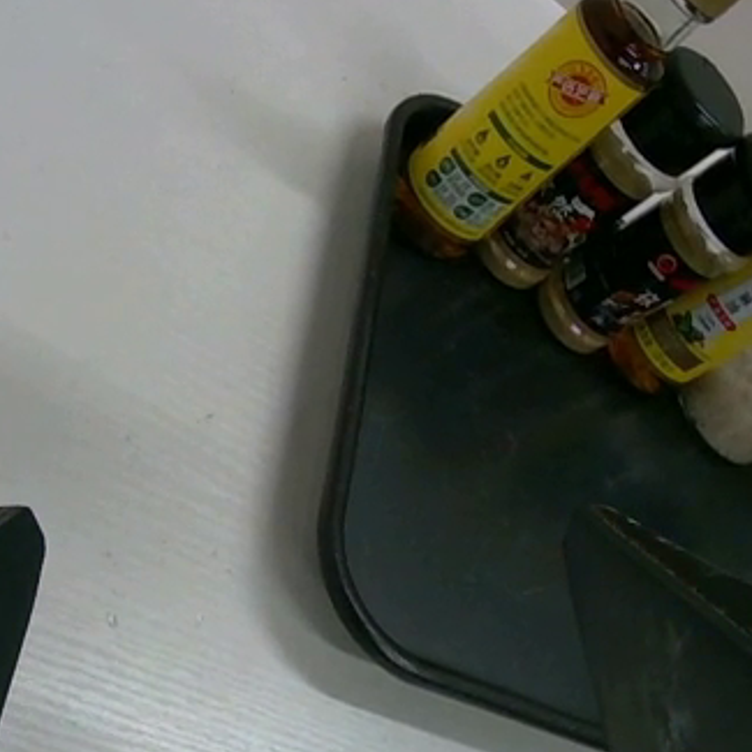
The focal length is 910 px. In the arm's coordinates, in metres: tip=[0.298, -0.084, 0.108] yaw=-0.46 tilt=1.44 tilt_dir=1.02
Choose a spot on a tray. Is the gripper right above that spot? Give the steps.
Tray: at (480, 431)
Where the gripper would land: (76, 662)
Offset right in the image: about 0.138 m
Offset up in the image: about 0.106 m
Image right, in the arm's axes = (cos(yaw), sin(yaw)) = (cos(-0.46), sin(-0.46)) = (0.896, -0.444)
Image up, in the arm's axes = (-sin(yaw), cos(yaw)) = (0.444, 0.896)
Move = offset right * image right + offset up * image up = 0.138 * (0.896, -0.444) + 0.106 * (0.444, 0.896) = (0.171, 0.034) m
New position = tip + move = (0.298, -0.084) + (0.171, 0.034) = (0.469, -0.050) m
Length of the move = sqrt(0.171^2 + 0.034^2) = 0.174 m
Lined up (within 0.02 m)? 0.174 >= 0.02, so no
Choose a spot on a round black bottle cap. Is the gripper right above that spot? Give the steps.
Round black bottle cap: at (692, 114)
Where the gripper would land: (76, 662)
Offset right in the image: about 0.146 m
Offset up in the image: about 0.183 m
Image right, in the arm's axes = (cos(yaw), sin(yaw)) = (cos(-0.46), sin(-0.46)) = (0.896, -0.444)
Image up, in the arm's axes = (-sin(yaw), cos(yaw)) = (0.444, 0.896)
Move = offset right * image right + offset up * image up = 0.146 * (0.896, -0.444) + 0.183 * (0.444, 0.896) = (0.212, 0.099) m
New position = tip + move = (0.298, -0.084) + (0.212, 0.099) = (0.510, 0.015) m
Length of the move = sqrt(0.212^2 + 0.099^2) = 0.234 m
Lined up (within 0.02 m)? 0.234 >= 0.02, so no
